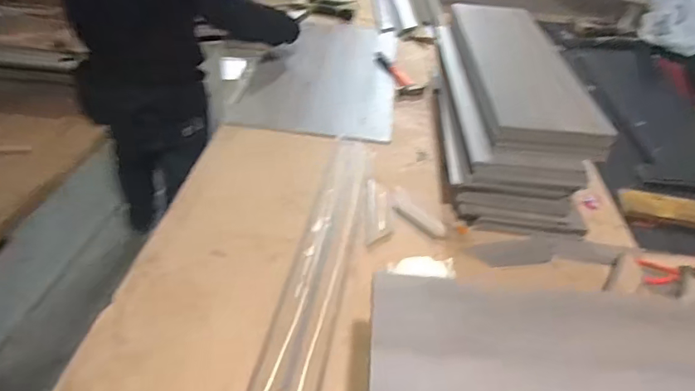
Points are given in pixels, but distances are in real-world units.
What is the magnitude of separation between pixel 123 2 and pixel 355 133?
28.41 inches

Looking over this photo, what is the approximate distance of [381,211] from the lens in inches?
36.80

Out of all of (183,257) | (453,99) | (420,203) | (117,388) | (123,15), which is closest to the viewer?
(117,388)

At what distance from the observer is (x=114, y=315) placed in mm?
707

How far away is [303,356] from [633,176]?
863mm

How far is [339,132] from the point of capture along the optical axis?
1.160 m

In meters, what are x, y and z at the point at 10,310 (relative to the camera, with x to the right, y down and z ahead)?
(-1.053, 0.359, 1.585)

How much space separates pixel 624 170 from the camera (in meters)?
1.132

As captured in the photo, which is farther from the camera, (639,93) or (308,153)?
(639,93)

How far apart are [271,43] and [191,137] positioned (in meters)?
0.396

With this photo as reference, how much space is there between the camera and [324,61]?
1439 mm

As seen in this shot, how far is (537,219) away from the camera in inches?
36.43

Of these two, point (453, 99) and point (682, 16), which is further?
point (682, 16)

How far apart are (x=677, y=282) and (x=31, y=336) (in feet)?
5.815

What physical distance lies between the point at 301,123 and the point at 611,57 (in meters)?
1.077

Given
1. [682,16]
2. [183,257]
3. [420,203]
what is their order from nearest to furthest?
[183,257] < [420,203] < [682,16]

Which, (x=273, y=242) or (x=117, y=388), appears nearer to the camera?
(x=117, y=388)

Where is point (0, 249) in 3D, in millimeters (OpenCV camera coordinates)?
(-1078, 169, 1577)

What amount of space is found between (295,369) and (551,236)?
0.522m

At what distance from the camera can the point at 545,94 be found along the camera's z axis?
3.126 feet

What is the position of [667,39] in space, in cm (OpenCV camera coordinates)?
(96.9, -47.4, 153.8)

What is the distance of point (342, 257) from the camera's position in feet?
2.746

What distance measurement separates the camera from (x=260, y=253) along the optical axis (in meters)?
0.835
